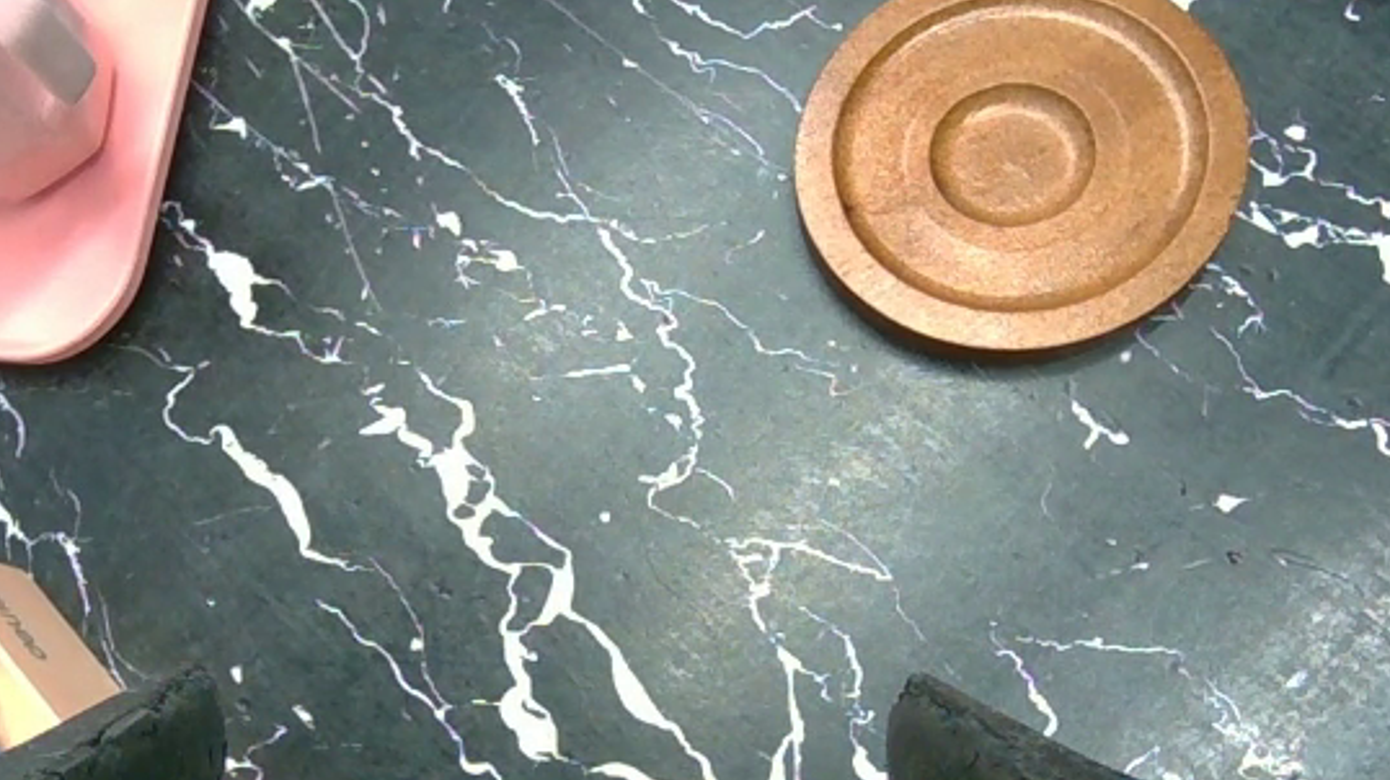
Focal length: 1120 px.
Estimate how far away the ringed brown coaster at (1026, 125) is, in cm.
27.1
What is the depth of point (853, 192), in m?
0.29
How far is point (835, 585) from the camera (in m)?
0.28
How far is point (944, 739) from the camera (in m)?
0.13
